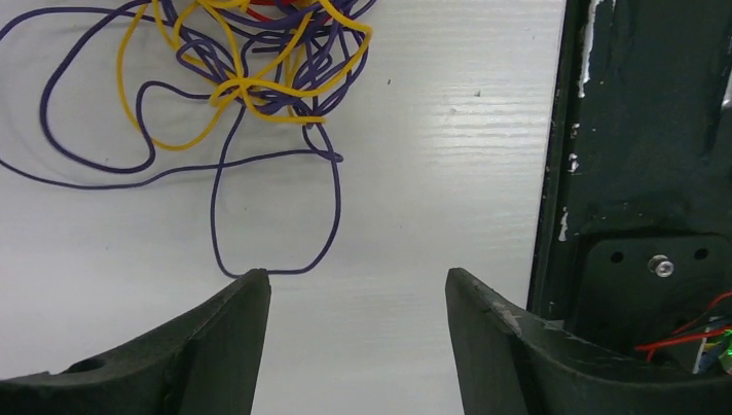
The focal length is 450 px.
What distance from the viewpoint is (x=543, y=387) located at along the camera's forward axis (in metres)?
0.069

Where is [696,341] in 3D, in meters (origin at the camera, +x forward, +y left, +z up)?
(0.234, -0.176, -0.071)

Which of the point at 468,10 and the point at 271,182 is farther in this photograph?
the point at 271,182

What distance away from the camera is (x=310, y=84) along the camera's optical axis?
0.189m

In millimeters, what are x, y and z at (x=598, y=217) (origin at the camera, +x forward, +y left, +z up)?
(213, -112, -5)

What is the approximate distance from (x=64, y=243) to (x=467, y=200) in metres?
0.200

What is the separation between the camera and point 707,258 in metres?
0.215

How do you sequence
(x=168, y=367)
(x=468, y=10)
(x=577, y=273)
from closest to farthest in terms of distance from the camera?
1. (x=168, y=367)
2. (x=468, y=10)
3. (x=577, y=273)

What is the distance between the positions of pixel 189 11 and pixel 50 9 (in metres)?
0.058

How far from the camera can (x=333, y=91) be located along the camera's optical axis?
19.2cm

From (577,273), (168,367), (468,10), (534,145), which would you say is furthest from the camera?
(577,273)

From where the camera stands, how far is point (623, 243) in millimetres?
212

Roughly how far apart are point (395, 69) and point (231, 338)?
13.2 cm

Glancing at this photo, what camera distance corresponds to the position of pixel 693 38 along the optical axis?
0.183m

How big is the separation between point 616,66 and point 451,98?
7.0 centimetres

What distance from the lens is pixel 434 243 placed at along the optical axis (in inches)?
8.68

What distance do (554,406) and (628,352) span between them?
208mm

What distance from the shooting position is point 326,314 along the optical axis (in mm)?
236

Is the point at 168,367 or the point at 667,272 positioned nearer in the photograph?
the point at 168,367

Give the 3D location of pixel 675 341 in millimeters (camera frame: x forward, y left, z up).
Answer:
(233, -164, -71)

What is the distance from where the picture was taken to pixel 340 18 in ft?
0.498

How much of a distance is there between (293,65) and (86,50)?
8.7 cm

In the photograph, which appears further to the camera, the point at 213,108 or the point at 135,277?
the point at 135,277
